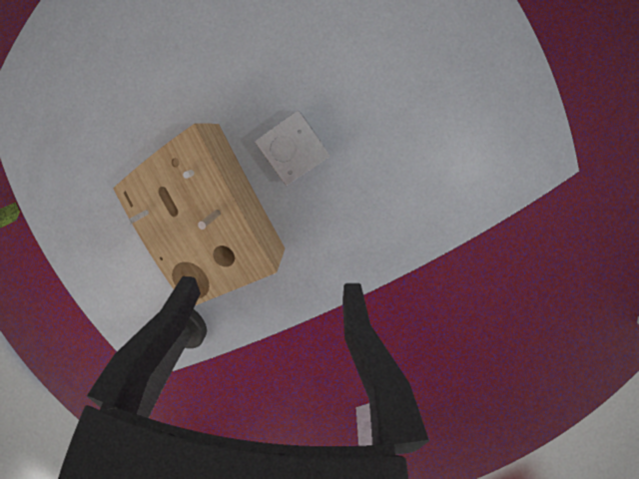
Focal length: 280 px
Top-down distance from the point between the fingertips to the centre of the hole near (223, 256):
9.7 cm
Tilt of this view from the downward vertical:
22°
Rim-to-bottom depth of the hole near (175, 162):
0.4 cm
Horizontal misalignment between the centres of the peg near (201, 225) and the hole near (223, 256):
5.0 cm
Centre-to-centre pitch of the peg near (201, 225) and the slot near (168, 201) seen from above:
6.1 cm
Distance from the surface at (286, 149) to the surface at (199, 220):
12.1 cm
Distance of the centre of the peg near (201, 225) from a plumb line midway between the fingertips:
8.4 cm
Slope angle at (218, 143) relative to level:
90°
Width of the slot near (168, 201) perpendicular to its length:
1.3 cm
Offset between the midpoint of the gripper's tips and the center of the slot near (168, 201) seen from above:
14.4 cm
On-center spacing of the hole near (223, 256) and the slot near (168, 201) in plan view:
8.8 cm
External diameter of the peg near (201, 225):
0.8 cm
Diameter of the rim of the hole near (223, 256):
2.7 cm
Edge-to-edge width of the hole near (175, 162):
1.0 cm
